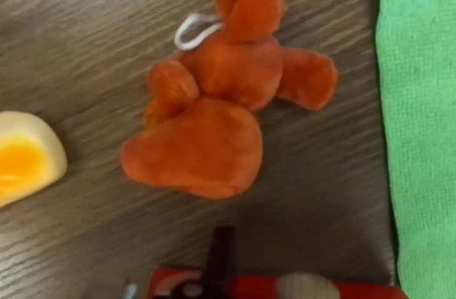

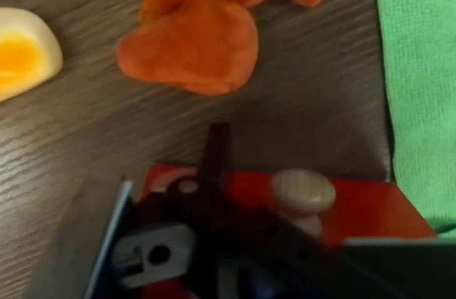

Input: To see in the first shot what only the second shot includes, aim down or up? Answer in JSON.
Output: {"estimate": "down"}
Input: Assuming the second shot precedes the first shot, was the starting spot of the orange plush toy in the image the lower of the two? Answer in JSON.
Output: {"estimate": "no"}
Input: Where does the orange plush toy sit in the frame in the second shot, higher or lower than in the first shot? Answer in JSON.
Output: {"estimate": "higher"}
